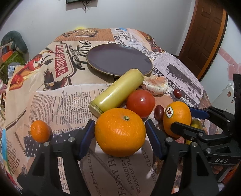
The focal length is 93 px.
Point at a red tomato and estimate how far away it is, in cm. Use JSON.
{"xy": [141, 102], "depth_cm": 13.7}
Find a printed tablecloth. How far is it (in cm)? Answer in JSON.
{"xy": [60, 105], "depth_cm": 14.9}
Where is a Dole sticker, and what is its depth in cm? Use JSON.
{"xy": [169, 112], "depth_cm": 13.0}
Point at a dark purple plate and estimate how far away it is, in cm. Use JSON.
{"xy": [119, 59], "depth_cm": 26.4}
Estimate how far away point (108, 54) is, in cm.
26.9
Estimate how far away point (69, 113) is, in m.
0.143
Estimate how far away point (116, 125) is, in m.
0.094
